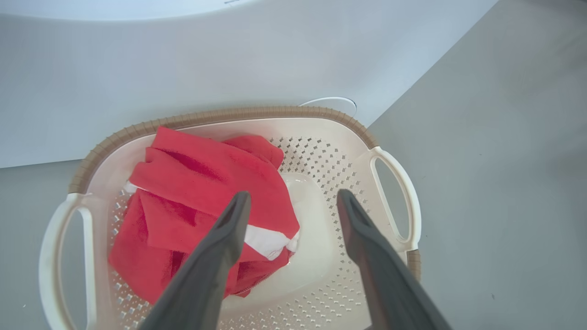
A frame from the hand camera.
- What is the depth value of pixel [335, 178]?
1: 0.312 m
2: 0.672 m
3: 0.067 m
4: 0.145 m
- 1
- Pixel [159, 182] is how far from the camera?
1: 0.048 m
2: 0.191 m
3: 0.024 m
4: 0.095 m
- 2
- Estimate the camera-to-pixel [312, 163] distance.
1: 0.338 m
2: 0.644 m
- 1
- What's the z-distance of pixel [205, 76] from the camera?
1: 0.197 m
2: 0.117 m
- 1
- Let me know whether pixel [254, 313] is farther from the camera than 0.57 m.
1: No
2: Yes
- 1
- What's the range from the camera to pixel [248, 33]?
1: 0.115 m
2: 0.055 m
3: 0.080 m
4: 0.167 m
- 4
